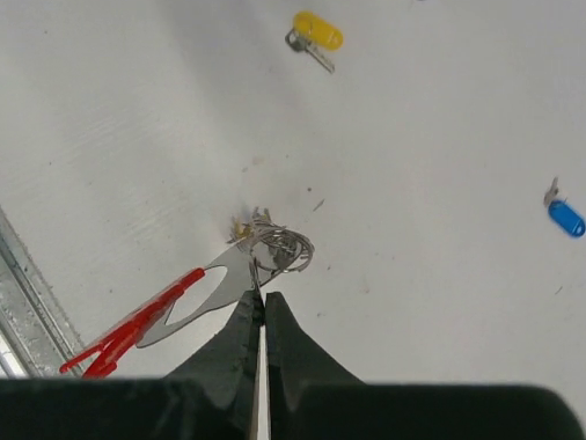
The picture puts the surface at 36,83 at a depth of 35.7 centimetres.
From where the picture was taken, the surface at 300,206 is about 40.5 centimetres away.
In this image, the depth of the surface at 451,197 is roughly 44.1 centimetres.
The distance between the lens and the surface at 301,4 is 41.7 centimetres.
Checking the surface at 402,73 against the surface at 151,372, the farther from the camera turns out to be the surface at 402,73.
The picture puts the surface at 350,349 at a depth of 40.7 centimetres.
